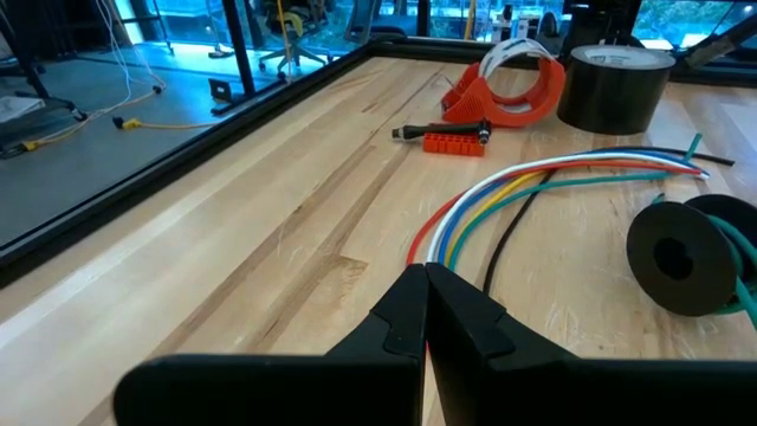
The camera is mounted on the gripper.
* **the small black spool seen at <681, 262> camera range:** 219 millimetres
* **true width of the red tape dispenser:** 117 millimetres
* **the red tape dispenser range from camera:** 438 millimetres
